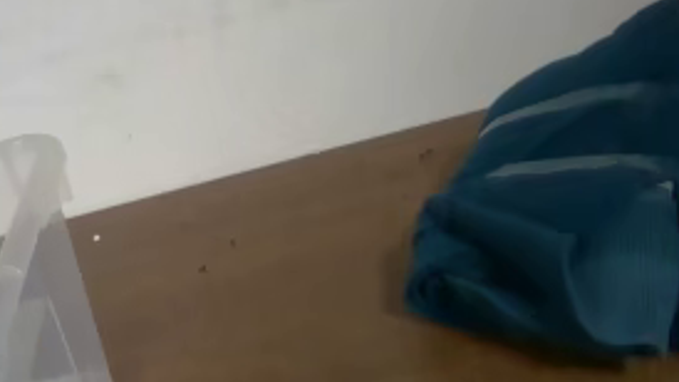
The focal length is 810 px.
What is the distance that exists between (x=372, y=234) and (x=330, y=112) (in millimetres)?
155

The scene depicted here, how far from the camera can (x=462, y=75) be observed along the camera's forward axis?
616mm

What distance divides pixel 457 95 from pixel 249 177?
0.523 ft

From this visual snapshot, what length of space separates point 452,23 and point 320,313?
0.26 meters

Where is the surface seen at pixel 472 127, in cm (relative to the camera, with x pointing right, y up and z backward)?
(8.7, 4.2, -59.3)

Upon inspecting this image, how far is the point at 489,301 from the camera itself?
0.37m

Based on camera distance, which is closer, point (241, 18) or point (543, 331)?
point (543, 331)

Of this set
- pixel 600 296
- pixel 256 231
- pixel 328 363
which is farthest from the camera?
pixel 256 231

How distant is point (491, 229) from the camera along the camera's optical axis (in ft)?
1.22

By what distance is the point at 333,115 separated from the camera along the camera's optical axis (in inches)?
24.25

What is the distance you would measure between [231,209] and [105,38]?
15.6 cm

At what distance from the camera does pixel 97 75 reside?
1.908 feet

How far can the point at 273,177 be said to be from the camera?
1.925 ft

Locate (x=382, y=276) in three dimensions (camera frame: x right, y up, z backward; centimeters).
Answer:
(2.2, -4.6, -44.7)

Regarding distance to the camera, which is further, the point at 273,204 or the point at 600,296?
the point at 273,204

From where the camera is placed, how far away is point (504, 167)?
0.41m

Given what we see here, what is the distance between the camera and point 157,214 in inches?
22.28

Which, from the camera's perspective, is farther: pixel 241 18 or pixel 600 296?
pixel 241 18

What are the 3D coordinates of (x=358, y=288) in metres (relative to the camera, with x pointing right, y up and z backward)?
(0.009, -0.052, -0.439)

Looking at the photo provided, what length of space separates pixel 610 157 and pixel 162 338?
0.763 feet

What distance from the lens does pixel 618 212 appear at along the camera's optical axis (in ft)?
1.17

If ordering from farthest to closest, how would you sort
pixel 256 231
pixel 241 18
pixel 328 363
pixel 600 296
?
pixel 241 18 → pixel 256 231 → pixel 328 363 → pixel 600 296

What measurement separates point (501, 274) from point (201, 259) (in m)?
0.20
